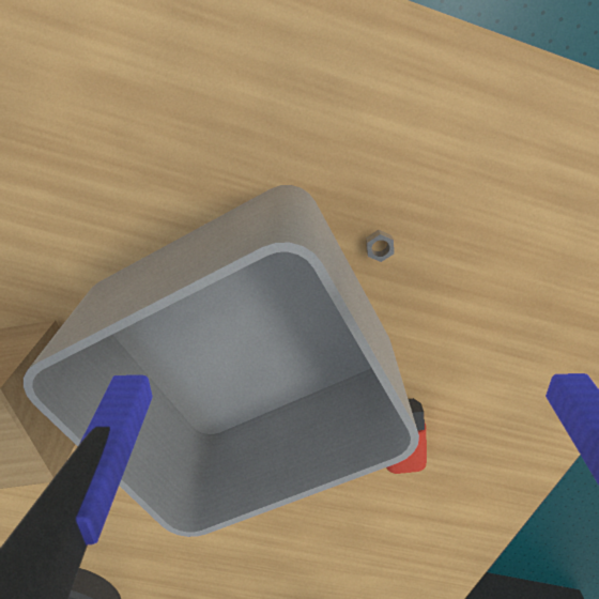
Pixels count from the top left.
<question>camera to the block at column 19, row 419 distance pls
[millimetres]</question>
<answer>Around 225mm.</answer>
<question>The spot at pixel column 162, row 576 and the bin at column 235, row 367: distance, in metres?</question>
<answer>Around 0.21m.</answer>
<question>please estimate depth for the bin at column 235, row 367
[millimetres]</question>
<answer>Around 280mm.</answer>
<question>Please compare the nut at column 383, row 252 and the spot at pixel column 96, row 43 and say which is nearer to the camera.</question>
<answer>The spot at pixel column 96, row 43.</answer>
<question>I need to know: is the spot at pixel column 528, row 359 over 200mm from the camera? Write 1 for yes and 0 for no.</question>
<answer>1</answer>
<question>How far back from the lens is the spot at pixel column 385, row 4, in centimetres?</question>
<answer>Around 20cm.</answer>
